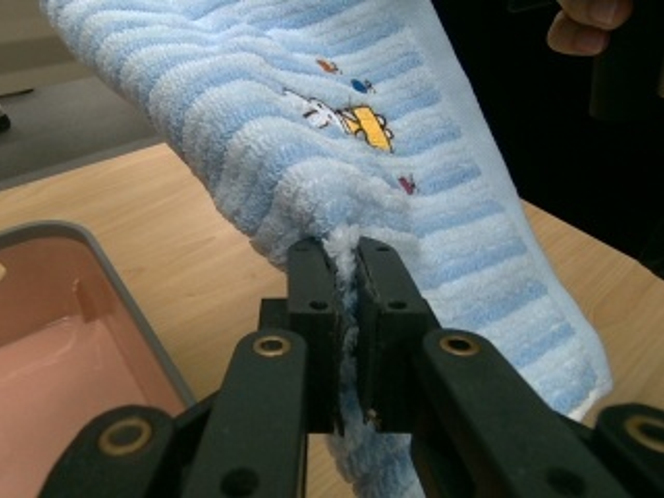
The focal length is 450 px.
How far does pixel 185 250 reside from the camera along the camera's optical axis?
0.399m

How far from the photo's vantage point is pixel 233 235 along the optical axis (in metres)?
0.421

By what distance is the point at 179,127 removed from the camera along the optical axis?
0.119m

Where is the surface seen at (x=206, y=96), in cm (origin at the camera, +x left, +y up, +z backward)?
(3.4, 4.1, -11.9)

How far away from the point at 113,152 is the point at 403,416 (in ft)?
5.581

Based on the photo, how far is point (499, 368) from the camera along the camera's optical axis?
0.219 feet

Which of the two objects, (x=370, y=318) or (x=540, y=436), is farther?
(x=370, y=318)

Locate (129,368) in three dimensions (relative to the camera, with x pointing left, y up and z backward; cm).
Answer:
(14.0, -8.2, -29.9)

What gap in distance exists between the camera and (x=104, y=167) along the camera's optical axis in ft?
1.585

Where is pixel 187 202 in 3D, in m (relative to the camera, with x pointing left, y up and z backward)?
(0.148, 0.048, -0.451)

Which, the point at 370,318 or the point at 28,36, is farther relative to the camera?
the point at 28,36

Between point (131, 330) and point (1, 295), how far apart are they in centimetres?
11.1

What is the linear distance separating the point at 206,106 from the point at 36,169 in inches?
64.14

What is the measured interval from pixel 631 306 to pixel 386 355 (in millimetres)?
416

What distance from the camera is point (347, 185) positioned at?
0.380 feet

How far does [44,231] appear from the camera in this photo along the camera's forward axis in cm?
27.6

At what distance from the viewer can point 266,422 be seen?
0.055 m

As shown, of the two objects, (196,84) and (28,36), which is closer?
(196,84)

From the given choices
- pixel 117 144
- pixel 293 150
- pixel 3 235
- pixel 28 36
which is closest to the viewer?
pixel 293 150

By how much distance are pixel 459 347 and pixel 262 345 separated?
3.1cm

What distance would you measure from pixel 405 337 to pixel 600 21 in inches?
7.09

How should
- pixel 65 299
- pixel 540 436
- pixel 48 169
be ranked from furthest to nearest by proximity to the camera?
pixel 48 169 → pixel 65 299 → pixel 540 436

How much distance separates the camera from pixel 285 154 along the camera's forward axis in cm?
11.1
